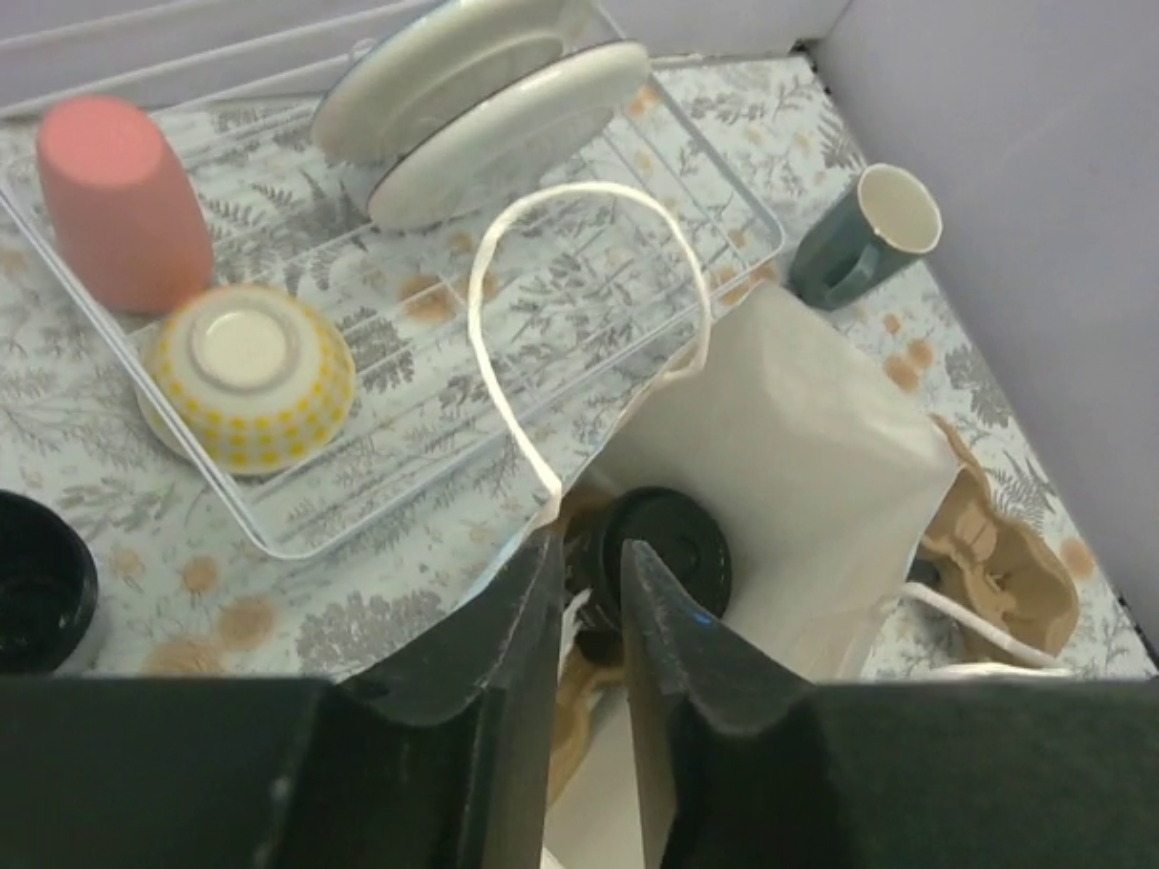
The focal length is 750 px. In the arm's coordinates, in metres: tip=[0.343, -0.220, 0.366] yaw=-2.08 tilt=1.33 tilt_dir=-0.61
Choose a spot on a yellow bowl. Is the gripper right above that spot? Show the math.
Yellow bowl: at (249, 373)
Where the gripper would land: (379, 719)
Gap right in the image ~ -0.100 m
Gap up in the image ~ 0.166 m
Image right, in the arm's axes = (cos(yaw), sin(yaw)) = (cos(-2.08), sin(-2.08)) = (-0.487, -0.873)
Image up, in the arm's axes = (-sin(yaw), cos(yaw)) = (0.873, -0.487)
Move = gap right * image right + gap up * image up = -0.100 * (-0.487, -0.873) + 0.166 * (0.873, -0.487) = (0.194, 0.006) m
Target = tip + move = (0.343, -0.220) + (0.194, 0.006) = (0.537, -0.214) m
Distance to move = sqrt(0.194**2 + 0.006**2) = 0.194 m
Lined up (within 0.02 m)? 0.194 >= 0.02, so no
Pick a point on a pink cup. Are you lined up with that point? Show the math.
Pink cup: at (125, 201)
Where the gripper would land: (379, 719)
Gap right in the image ~ -0.165 m
Gap up in the image ~ 0.220 m
Image right, in the arm's axes = (cos(yaw), sin(yaw)) = (cos(-2.08), sin(-2.08)) = (-0.487, -0.873)
Image up, in the arm's axes = (-sin(yaw), cos(yaw)) = (0.873, -0.487)
Move = gap right * image right + gap up * image up = -0.165 * (-0.487, -0.873) + 0.220 * (0.873, -0.487) = (0.272, 0.037) m
Target = tip + move = (0.343, -0.220) + (0.272, 0.037) = (0.615, -0.183) m
Distance to move = sqrt(0.272**2 + 0.037**2) = 0.275 m
Lined up (within 0.02 m)? 0.275 >= 0.02, so no
